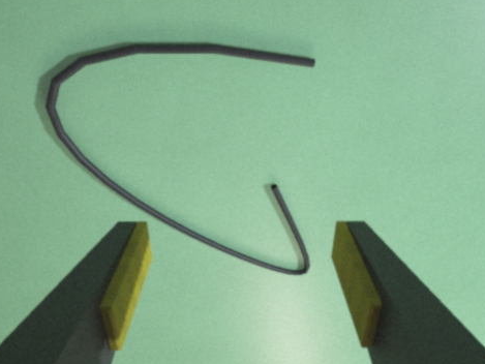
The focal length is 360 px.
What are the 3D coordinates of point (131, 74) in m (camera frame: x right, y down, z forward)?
(-0.048, -0.046, 0.158)

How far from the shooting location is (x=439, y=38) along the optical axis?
0.16 metres

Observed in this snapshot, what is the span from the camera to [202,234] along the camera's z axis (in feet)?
0.74

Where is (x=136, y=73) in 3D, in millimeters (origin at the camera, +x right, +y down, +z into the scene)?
(-46, -47, 157)

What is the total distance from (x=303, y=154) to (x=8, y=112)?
14.1 centimetres

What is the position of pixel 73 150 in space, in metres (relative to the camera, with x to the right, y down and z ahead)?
(-0.080, -0.015, 0.174)

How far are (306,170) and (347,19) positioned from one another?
0.266ft

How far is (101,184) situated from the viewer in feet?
0.63

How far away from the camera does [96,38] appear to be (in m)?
0.15

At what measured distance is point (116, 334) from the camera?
0.216ft

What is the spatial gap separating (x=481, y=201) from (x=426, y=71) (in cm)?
11.5

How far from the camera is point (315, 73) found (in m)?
0.17

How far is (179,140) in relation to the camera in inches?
7.15

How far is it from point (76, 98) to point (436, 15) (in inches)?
6.37

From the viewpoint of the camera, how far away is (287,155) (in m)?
0.20

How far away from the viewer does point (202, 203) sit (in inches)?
8.25

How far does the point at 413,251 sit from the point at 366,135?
0.388ft

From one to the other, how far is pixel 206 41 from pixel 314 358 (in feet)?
1.06
